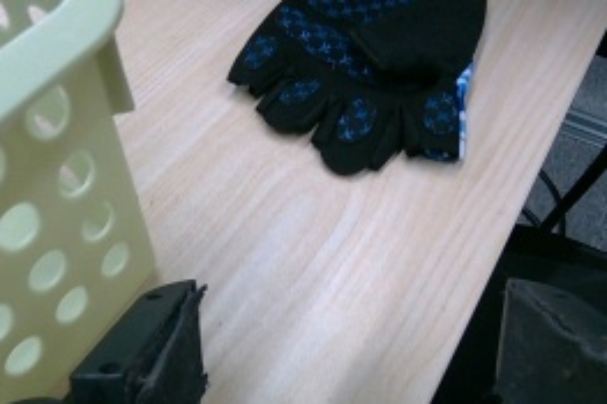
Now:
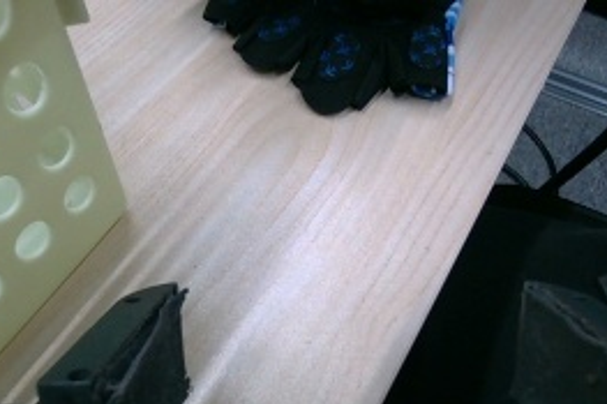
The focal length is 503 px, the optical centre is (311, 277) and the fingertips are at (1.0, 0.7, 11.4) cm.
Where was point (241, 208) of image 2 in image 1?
[263, 267]
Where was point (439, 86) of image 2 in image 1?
[451, 151]
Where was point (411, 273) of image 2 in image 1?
[428, 332]
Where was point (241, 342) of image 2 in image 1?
[265, 400]
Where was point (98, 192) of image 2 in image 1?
[131, 256]
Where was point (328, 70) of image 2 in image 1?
[347, 133]
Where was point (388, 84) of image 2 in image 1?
[403, 146]
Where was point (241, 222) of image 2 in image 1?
[264, 281]
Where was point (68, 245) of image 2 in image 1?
[102, 306]
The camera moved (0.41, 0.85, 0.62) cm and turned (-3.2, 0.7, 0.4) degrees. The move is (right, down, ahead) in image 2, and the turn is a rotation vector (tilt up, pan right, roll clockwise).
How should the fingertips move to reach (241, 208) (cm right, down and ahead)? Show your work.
Match in image 1: (263, 267)
Lens distortion: small
With the camera's turn undone = (263, 267) rotated by (3.2, -0.7, -0.4) degrees = (256, 239)
Disparity in y = 239 - 208 = 31 px
Pixels from centre = 239 - 277 = -38 px
Depth = (focal length * move down - pixels from centre * move ahead) / disparity = (503 * 0.85 - (-38) * 0.62) / 31 = (427.55 - (-23.56)) / 31 = 451.11 / 31 = 14.6 cm
Right of the camera = (x - centre x) * depth / focal length = (241 - 311) * 14.6 / 503 = -2.0 cm
Down from the camera = (y - centre y) * depth / focal length = (208 - 277) * 14.6 / 503 = -2.0 cm
Offset = (right, down, depth) - fingertips = (-2.0, -2.0, 14.6) - (1.0, 0.7, 11.4) = (-3.0, -2.7, 3.2) cm
Between the fingers? no
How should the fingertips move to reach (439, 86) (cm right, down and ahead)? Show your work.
Match in image 1: (451, 151)
Lens distortion: small
With the camera's turn undone = (451, 151) rotated by (3.2, -0.7, -0.4) degrees = (446, 120)
Disparity in y = 120 - 86 = 34 px
Pixels from centre = 120 - 277 = -157 px
Depth = (focal length * move down - pixels from centre * move ahead) / disparity = (503 * 0.85 - (-157) * 0.62) / 34 = (427.55 - (-97.34)) / 34 = 524.89 / 34 = 15.4 cm
Right of the camera = (x - centre x) * depth / focal length = (439 - 311) * 15.4 / 503 = 3.9 cm
Down from the camera = (y - centre y) * depth / focal length = (86 - 277) * 15.4 / 503 = -5.8 cm
Offset = (right, down, depth) - fingertips = (3.9, -5.8, 15.4) - (1.0, 0.7, 11.4) = (2.9, -6.5, 4.0) cm
Between the fingers? no
